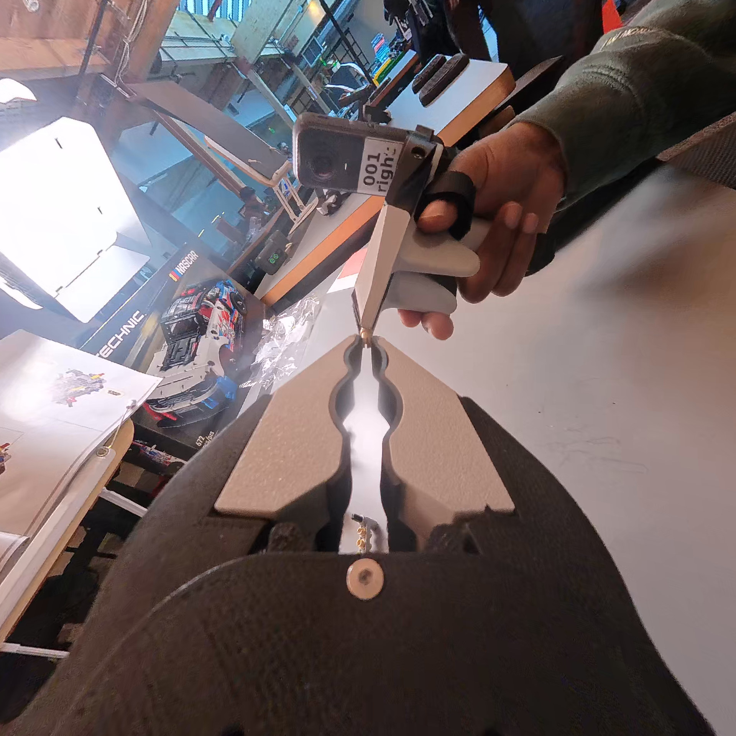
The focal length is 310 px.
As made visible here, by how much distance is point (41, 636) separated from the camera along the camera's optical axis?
1301 mm

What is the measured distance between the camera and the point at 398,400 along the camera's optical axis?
9.5 cm

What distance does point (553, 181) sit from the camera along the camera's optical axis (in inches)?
7.72

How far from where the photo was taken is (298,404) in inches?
3.65

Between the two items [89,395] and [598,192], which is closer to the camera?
[598,192]

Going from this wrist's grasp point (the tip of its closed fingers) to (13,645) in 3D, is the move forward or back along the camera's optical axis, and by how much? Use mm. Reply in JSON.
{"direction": "forward", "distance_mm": 126}

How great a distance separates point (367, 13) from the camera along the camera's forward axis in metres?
4.46

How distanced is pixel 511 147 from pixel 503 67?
465 millimetres

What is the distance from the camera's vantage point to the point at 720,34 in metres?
0.18

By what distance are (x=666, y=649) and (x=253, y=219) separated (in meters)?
4.48

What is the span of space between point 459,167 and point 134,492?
7.002 feet

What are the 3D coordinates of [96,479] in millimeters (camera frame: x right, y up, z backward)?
(-314, -129, -357)

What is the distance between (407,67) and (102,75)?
3973mm

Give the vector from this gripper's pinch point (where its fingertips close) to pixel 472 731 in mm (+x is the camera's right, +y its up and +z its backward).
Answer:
(12, -58, 116)

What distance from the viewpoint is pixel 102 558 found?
7.089 ft

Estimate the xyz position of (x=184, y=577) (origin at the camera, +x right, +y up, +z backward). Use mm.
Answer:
(-32, -36, -54)

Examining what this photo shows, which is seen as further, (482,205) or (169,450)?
(169,450)

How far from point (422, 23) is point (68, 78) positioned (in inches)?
153.17

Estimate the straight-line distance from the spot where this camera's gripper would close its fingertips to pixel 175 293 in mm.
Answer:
602

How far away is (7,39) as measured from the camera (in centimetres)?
299.6

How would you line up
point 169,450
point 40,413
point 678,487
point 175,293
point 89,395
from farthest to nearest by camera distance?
point 175,293 → point 169,450 → point 89,395 → point 40,413 → point 678,487

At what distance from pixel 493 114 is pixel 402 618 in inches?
28.56

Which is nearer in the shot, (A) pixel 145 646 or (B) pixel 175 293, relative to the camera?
(A) pixel 145 646

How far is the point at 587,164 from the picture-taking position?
19.6cm

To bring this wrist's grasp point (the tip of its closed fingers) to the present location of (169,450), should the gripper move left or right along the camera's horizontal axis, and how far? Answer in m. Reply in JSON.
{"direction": "left", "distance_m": 0.336}

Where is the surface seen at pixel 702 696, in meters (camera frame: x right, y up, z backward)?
(0.119, -0.117, -0.110)

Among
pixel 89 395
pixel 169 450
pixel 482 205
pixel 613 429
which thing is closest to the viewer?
pixel 613 429
